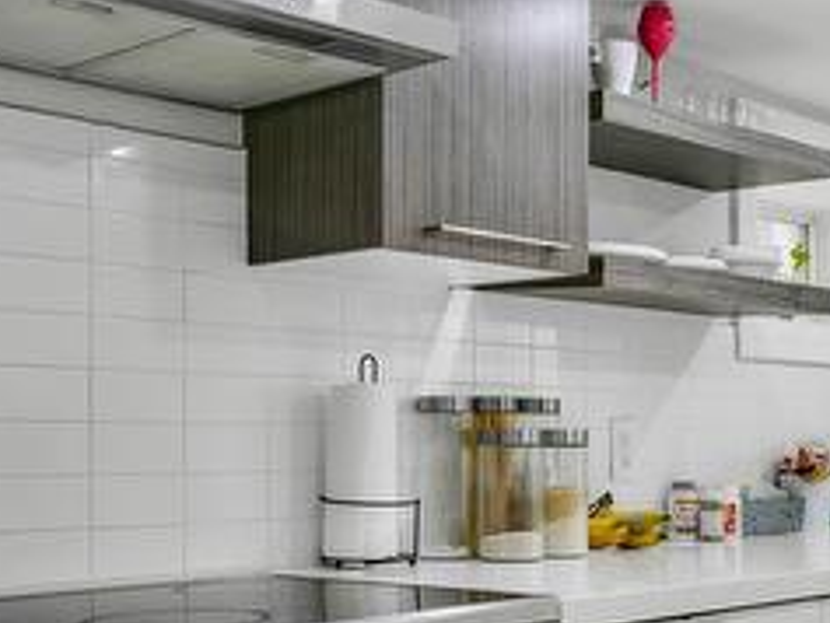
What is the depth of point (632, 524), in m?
3.037
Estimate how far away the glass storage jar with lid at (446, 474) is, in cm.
277.0
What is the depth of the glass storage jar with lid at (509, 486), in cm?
266.8
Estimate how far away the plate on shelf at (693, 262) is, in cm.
288.7
